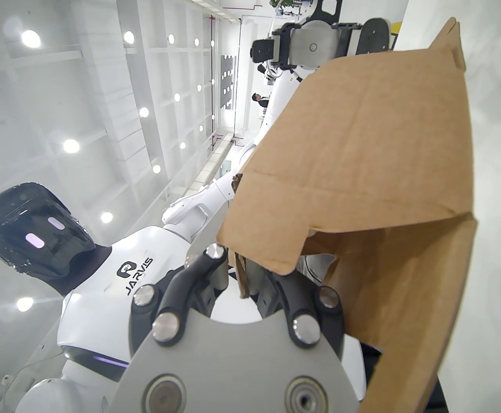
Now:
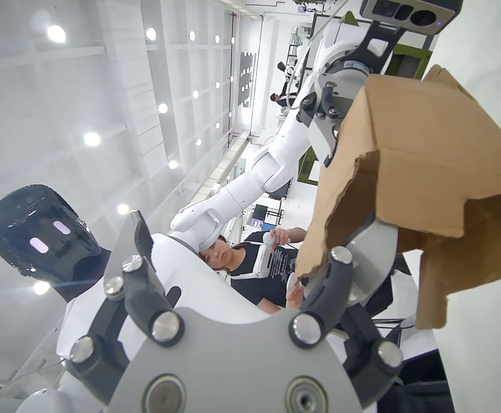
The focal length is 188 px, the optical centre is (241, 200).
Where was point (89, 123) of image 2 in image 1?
[67, 130]
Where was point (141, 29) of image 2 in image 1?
[119, 33]
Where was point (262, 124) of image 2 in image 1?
[245, 126]
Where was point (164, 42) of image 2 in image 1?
[143, 46]
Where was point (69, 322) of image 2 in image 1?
[68, 312]
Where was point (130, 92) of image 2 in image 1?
[110, 97]
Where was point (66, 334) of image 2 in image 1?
[66, 325]
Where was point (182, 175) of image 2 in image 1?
[167, 179]
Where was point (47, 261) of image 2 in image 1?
[43, 256]
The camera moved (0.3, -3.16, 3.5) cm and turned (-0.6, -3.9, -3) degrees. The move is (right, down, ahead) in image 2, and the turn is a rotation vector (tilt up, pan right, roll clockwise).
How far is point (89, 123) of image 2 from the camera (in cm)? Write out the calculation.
Same point in image 1: (67, 130)
Lens distortion: too large to triangulate
Depth by eye ≈ 346.4 cm
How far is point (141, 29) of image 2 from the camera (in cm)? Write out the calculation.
Same point in image 1: (119, 33)
Lens distortion: too large to triangulate
Depth by eye ≈ 365.7 cm
